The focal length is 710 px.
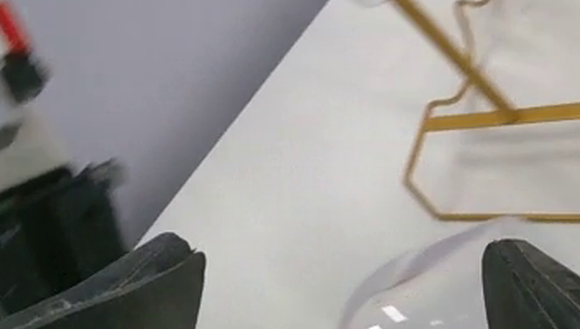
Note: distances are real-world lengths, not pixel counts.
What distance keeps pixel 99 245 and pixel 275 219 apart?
1.264ft

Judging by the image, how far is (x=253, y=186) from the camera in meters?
0.722

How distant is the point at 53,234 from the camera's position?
282mm

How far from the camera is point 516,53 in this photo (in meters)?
0.567

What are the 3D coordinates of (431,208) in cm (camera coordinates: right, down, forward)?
(11.1, 3.4, 54.2)

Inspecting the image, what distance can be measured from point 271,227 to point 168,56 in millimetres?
249

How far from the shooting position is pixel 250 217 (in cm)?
69.9

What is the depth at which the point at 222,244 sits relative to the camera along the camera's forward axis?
708mm

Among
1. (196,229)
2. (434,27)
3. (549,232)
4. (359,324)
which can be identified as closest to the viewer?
(359,324)

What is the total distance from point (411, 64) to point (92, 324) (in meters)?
0.583

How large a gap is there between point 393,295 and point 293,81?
51.7cm

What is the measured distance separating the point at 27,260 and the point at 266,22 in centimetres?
60.1

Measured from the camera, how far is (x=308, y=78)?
2.468ft

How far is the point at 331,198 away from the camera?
2.079 feet

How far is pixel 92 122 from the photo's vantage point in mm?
789

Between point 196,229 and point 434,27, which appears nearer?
point 434,27

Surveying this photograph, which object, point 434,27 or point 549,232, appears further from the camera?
point 549,232

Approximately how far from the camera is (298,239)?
63.5 cm

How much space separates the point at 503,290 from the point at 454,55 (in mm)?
321

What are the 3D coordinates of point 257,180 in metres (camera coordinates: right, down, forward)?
(-0.031, 0.016, 0.725)

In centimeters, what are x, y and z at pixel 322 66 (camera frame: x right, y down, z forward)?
(3.7, -10.3, 74.6)

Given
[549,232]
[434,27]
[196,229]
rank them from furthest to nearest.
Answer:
1. [196,229]
2. [549,232]
3. [434,27]
